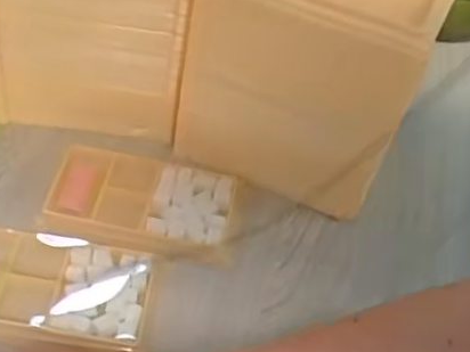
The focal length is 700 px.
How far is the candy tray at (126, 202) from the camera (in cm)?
48.9
